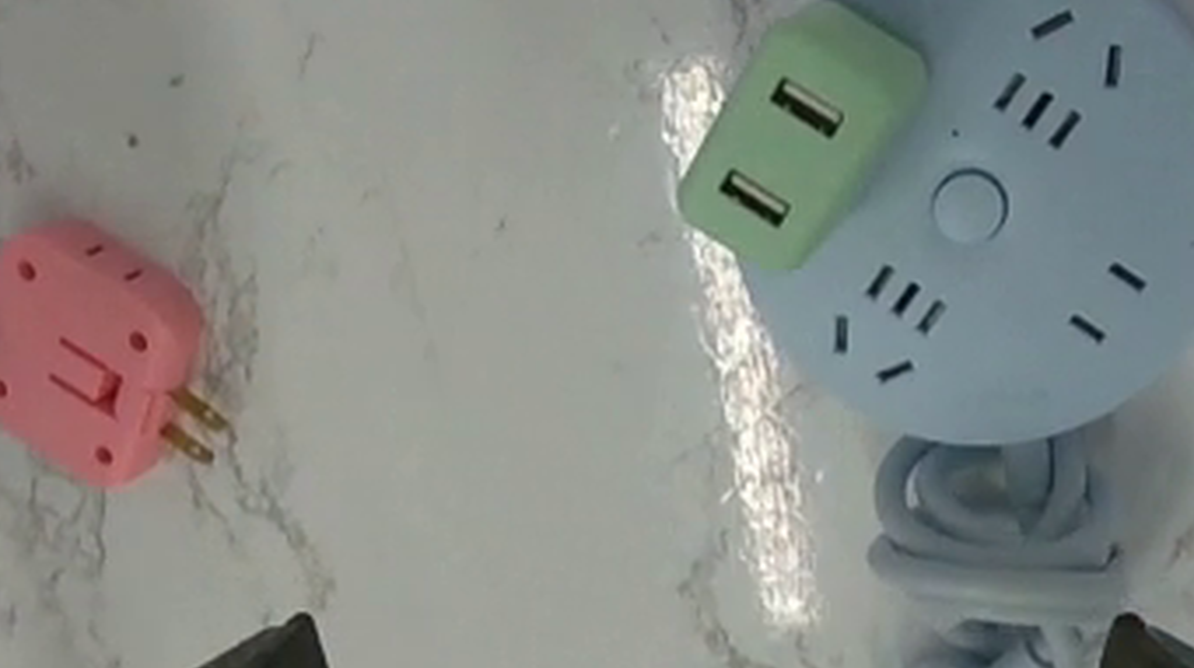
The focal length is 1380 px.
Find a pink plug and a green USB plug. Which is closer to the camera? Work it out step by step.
Pink plug: at (89, 340), depth ~ 36.5 cm
Green USB plug: at (828, 89), depth ~ 22.5 cm
Depths: 22.5 < 36.5
Closer to the camera: green USB plug
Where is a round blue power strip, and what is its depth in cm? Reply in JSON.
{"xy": [1031, 253], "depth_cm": 27.0}
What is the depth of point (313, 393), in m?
0.370
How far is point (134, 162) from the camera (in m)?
0.357
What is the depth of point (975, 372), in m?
0.282
